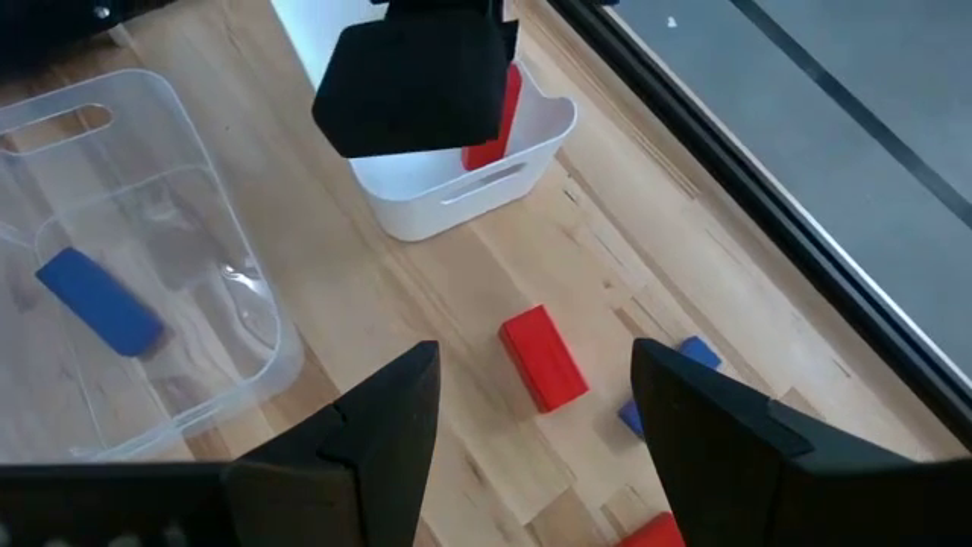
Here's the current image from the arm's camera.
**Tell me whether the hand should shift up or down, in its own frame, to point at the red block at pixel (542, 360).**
down

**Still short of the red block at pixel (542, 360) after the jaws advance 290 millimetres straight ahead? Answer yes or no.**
no

